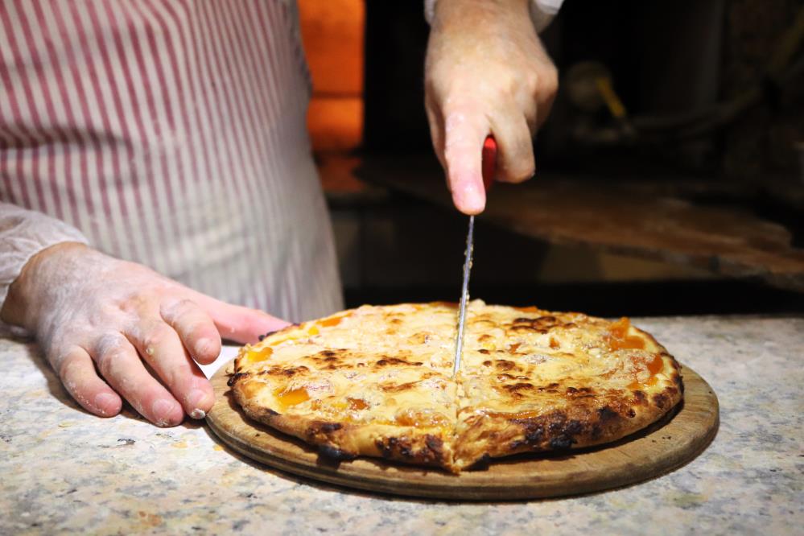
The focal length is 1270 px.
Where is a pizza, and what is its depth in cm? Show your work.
Pixel: (467, 410)
Edge pixels: (228, 384), (679, 381)
Apparent size = sqrt((679 - 228)^2 + (384 - 381)^2) = 451 px
Actual size ≈ 31.6 cm
Depth = focal length * actual size / apparent size = 1270 * 31.6 / 451 = 89.0 cm
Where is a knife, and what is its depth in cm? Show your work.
Pixel: (469, 246)
Edge pixels: (452, 377), (491, 138)
Apparent size = sqrt((491 - 452)^2 + (377 - 138)^2) = 242 px
Actual size ≈ 19.9 cm
Depth = focal length * actual size / apparent size = 1270 * 19.9 / 242 = 104.4 cm
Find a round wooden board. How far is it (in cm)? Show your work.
Pixel: (496, 476)
Edge pixels: (227, 443), (714, 435)
Apparent size = sqrt((714 - 227)^2 + (443 - 435)^2) = 487 px
Actual size ≈ 31.2 cm
Depth = focal length * actual size / apparent size = 1270 * 31.2 / 487 = 81.4 cm
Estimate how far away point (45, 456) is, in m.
0.85
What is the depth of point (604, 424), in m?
0.83
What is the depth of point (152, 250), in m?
1.23
